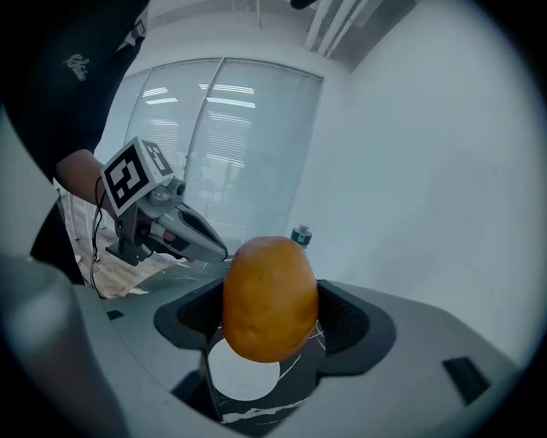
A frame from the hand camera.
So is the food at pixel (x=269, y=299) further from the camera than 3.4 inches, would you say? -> No
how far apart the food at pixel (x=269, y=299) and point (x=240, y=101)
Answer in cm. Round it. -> 147
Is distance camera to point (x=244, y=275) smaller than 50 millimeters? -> No
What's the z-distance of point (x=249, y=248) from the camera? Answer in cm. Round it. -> 8
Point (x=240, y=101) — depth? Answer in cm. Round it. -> 94
